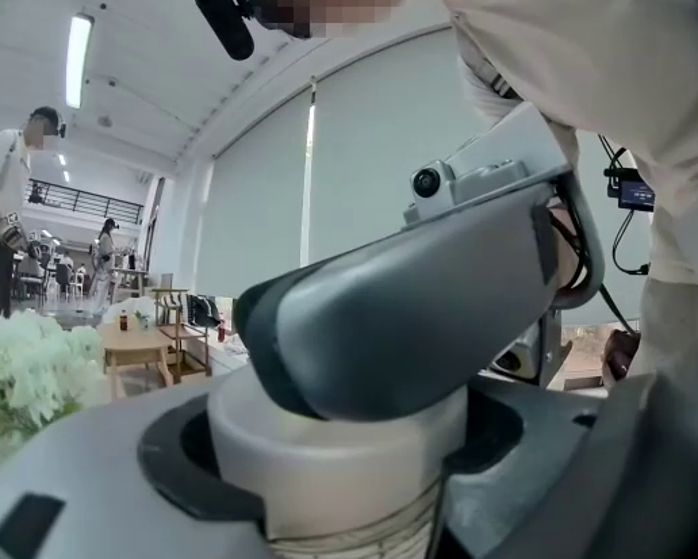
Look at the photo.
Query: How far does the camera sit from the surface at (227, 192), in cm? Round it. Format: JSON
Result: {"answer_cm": 183}
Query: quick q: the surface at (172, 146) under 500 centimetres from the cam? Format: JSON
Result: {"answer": true}
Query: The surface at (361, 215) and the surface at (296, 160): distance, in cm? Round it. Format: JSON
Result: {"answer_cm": 80}
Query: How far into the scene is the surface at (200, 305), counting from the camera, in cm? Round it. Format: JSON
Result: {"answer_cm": 123}
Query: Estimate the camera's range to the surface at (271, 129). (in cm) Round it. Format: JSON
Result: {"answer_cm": 163}
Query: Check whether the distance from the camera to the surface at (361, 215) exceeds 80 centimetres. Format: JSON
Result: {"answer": true}
